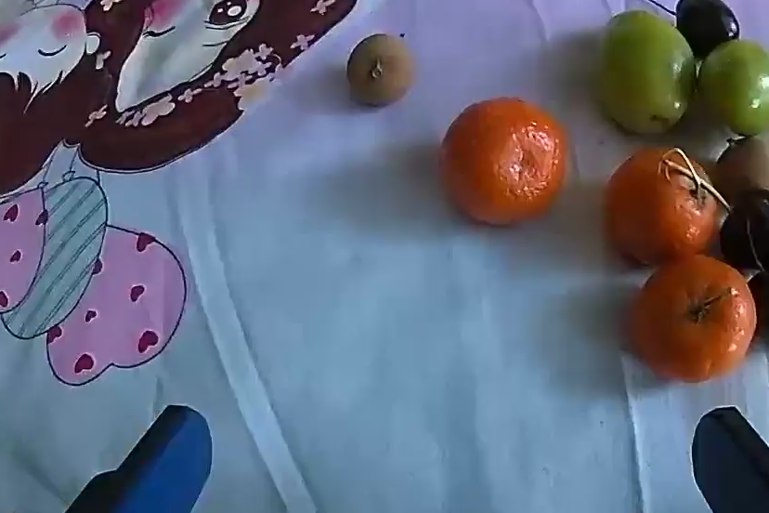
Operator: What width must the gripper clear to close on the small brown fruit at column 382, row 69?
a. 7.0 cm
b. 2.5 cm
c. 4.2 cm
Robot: b
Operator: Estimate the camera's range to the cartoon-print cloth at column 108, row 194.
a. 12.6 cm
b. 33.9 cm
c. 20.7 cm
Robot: c
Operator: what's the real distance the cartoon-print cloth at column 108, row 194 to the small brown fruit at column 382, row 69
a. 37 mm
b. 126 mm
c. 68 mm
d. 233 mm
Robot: b
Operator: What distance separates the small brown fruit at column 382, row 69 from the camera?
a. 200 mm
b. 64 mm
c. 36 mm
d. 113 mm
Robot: a
